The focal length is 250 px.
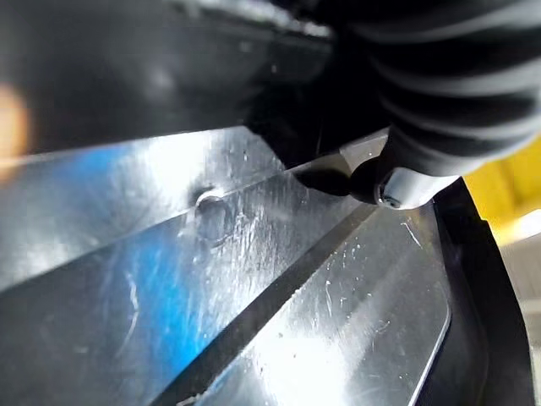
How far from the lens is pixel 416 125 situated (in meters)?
0.05

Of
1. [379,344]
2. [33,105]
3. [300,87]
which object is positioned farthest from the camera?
[379,344]

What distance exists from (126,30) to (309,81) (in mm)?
42

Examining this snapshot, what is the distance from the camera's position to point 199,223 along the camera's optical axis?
2.51 inches

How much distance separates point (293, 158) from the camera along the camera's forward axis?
0.289 feet

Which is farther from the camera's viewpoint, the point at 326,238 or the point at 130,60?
the point at 326,238

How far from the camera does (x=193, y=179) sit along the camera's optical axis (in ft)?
0.21

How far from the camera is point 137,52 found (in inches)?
1.98

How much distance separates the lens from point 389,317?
0.10m

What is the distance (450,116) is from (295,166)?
52 millimetres

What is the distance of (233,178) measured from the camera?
0.07m

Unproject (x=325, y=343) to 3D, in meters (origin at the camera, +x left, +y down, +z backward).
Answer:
(-0.015, 0.042, -0.081)

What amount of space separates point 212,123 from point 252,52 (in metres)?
0.02

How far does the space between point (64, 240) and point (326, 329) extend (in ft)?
0.24

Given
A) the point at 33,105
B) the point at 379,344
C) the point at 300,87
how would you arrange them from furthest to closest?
the point at 379,344, the point at 300,87, the point at 33,105

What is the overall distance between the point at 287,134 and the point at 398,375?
99 mm

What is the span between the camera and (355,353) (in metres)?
0.09

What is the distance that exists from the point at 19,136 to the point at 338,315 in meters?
0.09

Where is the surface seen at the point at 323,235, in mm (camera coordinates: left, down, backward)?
(-16, 9, -92)

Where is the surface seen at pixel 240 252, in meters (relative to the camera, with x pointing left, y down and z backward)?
(0.010, 0.011, -0.069)

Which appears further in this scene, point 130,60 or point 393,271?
point 393,271

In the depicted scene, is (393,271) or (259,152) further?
(393,271)

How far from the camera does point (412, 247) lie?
12.7cm
